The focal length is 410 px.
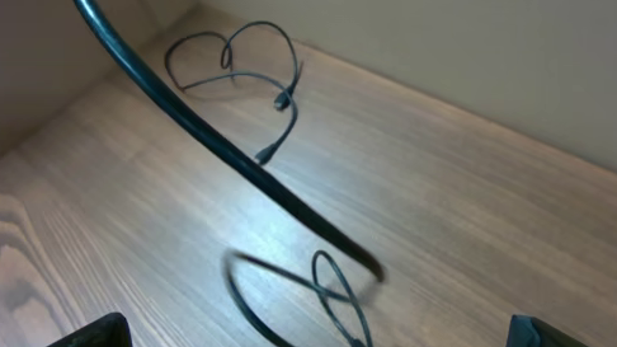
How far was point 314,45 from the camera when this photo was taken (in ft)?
2.573

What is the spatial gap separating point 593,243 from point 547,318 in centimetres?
11.2

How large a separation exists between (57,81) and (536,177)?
86.7 centimetres

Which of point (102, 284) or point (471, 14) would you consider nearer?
point (471, 14)

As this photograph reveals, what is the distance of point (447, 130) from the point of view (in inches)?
24.14

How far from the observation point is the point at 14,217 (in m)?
0.709

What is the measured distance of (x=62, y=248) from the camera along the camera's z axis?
2.127 ft

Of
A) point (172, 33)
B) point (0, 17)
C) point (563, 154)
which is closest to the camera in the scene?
point (563, 154)

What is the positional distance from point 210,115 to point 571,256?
1.954ft

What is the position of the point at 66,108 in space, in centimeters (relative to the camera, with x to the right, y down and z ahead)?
(-48.9, -13.1, 85.3)

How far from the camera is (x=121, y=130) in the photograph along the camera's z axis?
77.7 centimetres

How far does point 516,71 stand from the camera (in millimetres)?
518

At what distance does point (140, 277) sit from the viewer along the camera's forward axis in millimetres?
586

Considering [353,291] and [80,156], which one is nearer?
[353,291]

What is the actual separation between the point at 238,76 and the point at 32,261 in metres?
0.458

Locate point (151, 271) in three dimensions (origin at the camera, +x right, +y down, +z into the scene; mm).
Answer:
(-222, 139, 589)

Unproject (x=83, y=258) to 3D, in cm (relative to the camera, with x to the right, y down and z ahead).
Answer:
(-33.9, 12.9, 62.8)

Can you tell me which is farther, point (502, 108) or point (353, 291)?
point (502, 108)

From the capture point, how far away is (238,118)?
2.379 feet

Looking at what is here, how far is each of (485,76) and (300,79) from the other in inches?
12.67

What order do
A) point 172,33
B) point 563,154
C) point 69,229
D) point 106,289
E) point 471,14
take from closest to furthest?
point 471,14 → point 563,154 → point 106,289 → point 69,229 → point 172,33

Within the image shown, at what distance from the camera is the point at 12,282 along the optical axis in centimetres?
63.2

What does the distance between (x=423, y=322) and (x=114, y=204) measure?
0.507 m
